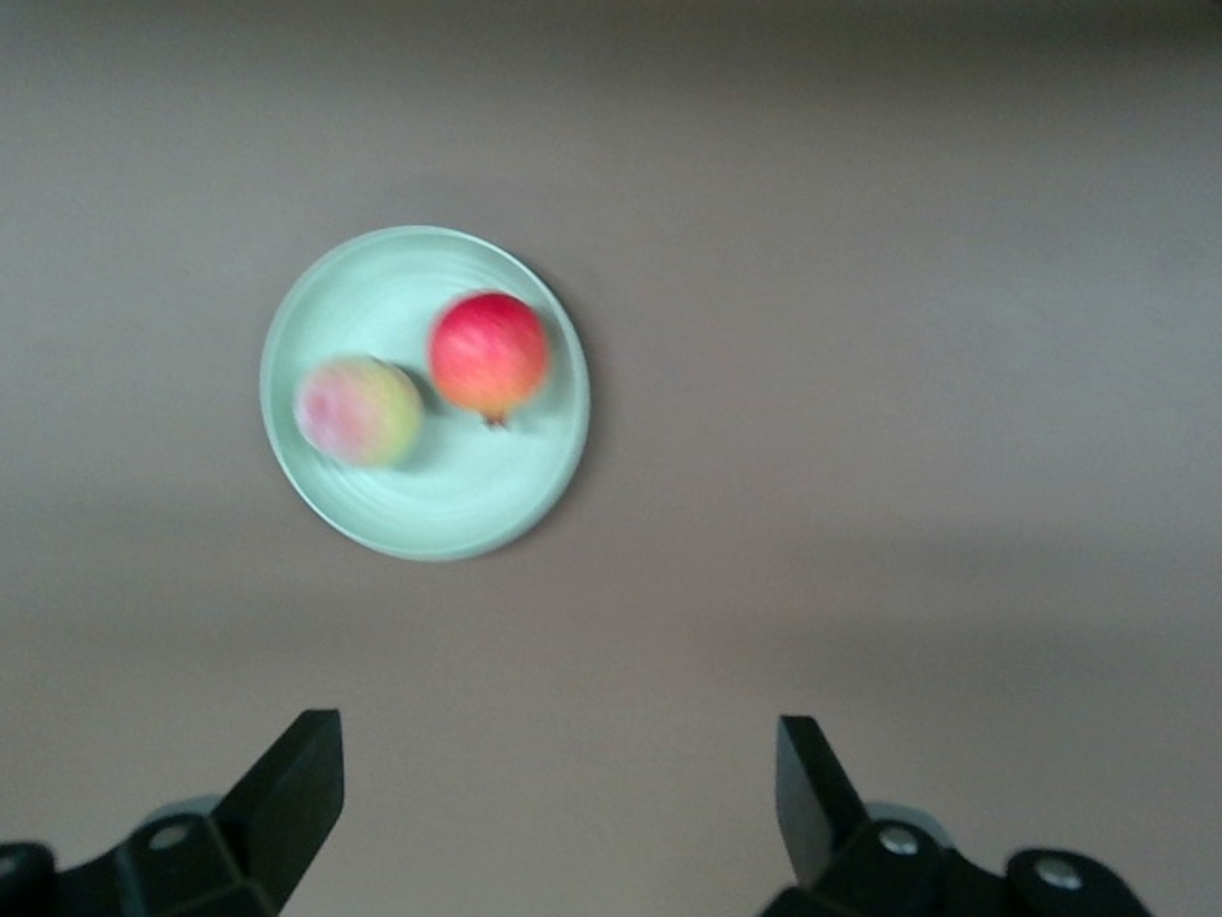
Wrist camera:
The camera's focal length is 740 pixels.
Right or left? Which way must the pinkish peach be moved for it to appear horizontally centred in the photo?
Right
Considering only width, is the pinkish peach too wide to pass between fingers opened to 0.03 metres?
Yep
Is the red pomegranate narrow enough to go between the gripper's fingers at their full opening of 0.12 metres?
Yep
